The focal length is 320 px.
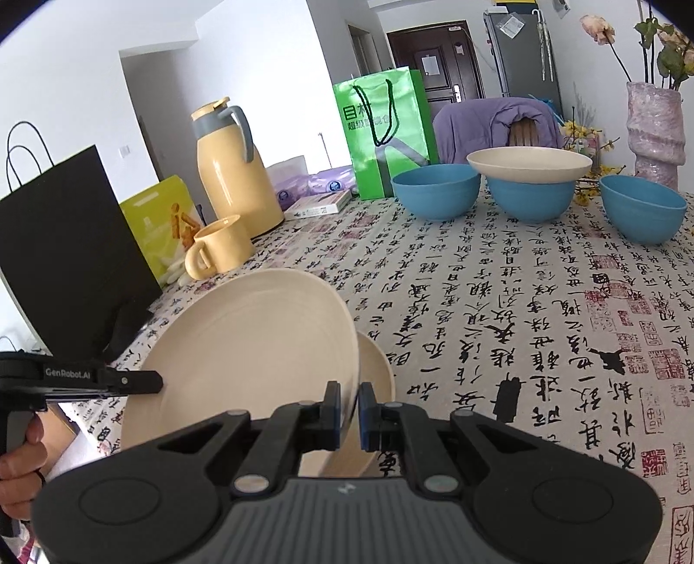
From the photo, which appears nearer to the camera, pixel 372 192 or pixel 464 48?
pixel 372 192

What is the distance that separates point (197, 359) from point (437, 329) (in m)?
0.203

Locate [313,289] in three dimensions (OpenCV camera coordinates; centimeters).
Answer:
(-2.0, -1.4, 18.6)

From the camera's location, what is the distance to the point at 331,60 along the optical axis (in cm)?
227.8

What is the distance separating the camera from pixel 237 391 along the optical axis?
0.632 feet

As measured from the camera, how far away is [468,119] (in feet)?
3.297

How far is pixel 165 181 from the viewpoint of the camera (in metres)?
0.591

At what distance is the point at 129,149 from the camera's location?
2.041 meters

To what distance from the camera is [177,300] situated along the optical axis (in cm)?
49.8

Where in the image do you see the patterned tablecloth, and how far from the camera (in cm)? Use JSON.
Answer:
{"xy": [520, 325], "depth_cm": 25.9}

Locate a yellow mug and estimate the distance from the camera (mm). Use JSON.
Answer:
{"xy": [217, 251], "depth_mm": 515}

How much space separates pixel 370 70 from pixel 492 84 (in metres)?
1.715

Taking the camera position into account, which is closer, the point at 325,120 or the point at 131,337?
the point at 131,337

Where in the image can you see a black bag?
[64, 256]

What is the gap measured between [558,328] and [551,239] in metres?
0.184

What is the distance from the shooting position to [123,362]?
382 mm

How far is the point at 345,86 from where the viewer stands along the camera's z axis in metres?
0.537

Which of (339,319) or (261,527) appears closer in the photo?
(261,527)

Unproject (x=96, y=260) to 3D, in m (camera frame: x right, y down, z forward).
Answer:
(-0.425, -0.088, 0.417)

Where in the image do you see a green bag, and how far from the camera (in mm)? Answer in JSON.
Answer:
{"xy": [386, 130], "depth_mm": 567}

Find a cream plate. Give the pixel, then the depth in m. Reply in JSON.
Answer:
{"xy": [243, 347], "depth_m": 0.207}

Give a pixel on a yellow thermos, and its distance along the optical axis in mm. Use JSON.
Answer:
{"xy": [232, 173], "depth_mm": 576}

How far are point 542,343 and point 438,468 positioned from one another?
0.225 metres
